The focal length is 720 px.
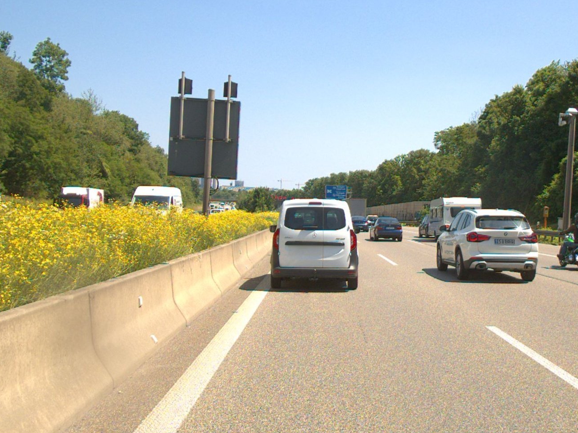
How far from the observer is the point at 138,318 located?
774 cm

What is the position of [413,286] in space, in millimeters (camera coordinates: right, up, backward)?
(2669, -1435, -15268)

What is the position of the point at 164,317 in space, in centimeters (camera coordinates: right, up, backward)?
(-149, -115, -877)

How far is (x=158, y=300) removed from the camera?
8729 millimetres

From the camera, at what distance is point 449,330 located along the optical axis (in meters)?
9.50

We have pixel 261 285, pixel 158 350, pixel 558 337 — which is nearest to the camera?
pixel 158 350

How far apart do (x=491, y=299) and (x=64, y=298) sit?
359 inches

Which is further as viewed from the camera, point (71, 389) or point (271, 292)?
point (271, 292)

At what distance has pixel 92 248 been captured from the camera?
23.0 feet

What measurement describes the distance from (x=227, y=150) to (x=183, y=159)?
1184 mm

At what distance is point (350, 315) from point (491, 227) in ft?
22.1

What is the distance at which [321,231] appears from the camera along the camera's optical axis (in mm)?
13959

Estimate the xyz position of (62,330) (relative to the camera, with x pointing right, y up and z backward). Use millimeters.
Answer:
(-1677, -805, -5510)

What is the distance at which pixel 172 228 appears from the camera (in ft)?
38.3

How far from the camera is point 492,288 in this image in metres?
15.0

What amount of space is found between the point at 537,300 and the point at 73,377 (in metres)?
9.54

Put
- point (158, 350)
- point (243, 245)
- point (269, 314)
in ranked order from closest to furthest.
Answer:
1. point (158, 350)
2. point (269, 314)
3. point (243, 245)

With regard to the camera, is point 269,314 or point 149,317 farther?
point 269,314

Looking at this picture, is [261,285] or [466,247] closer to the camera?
[261,285]

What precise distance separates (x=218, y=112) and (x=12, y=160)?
62696mm

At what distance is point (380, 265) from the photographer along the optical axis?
21.9 metres

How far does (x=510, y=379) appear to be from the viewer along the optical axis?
667 cm

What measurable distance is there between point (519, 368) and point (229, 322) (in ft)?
14.4
